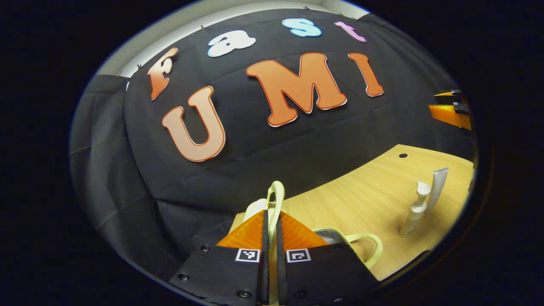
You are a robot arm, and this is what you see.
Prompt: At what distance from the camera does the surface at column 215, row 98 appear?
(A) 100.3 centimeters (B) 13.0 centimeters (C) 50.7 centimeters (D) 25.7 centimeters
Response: C

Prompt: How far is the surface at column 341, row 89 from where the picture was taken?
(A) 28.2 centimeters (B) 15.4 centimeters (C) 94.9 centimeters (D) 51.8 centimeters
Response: D

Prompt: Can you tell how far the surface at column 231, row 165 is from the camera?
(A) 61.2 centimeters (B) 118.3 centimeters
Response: A

